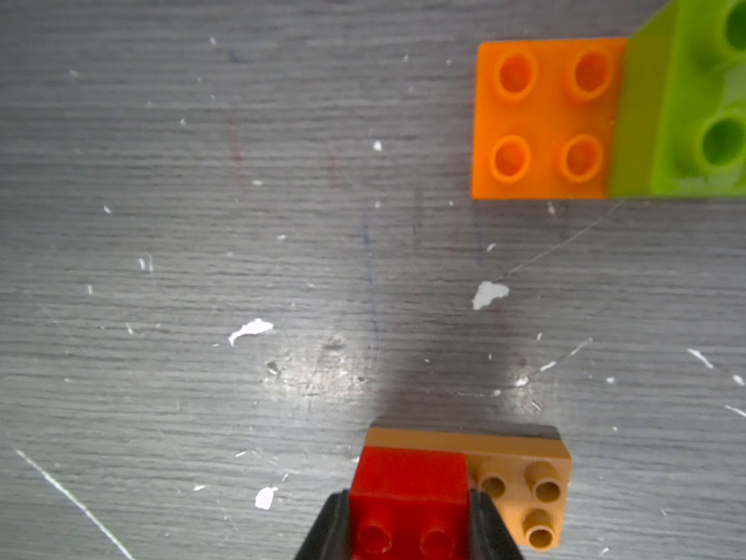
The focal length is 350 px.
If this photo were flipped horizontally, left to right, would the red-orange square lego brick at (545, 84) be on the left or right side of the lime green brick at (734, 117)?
right
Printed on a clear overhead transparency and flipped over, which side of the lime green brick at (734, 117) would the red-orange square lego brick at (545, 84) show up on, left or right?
right
